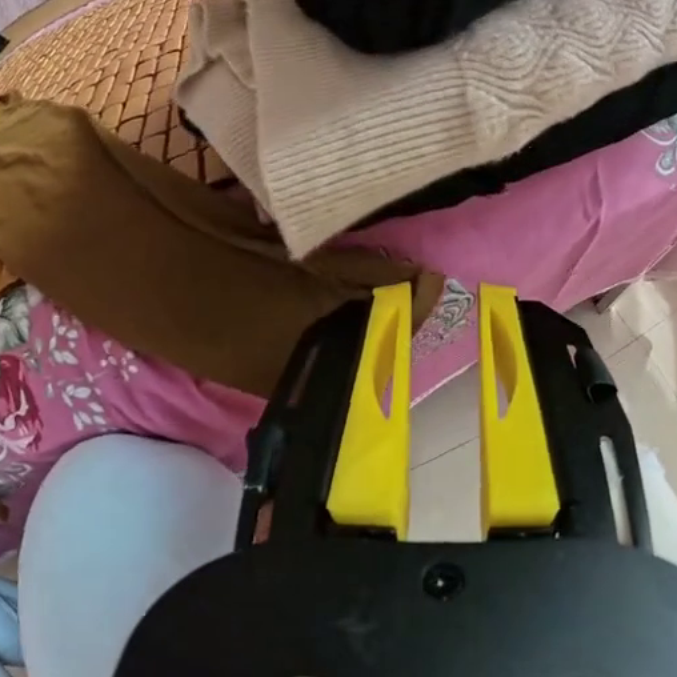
> Which is the more faraway one, the surface at (589, 408) or the surface at (251, 224)?
the surface at (251, 224)
> Distance between the surface at (277, 185) and the surface at (251, 224) please
Roughly is fine. Say it as you would aloud.
seventy millimetres
> What is the distance between the camera and the surface at (375, 188)? Roughly is fine. Say it as you would aloud.
ninety-six millimetres
> Of the two, the surface at (277, 185) and the surface at (571, 220), which is closest to the camera?
the surface at (277, 185)
> What is the direct line distance between the surface at (571, 220) and the surface at (276, 431)? Roughly is fine. Say it as you would aloud.
one hundred ninety-four millimetres
> How far is the surface at (423, 61) from where the picture was taken? Roughly is fine. Say it as you would aloud.
eighty-one millimetres
> how about the surface at (276, 431), is it farther than 50 millimetres from the camera
yes
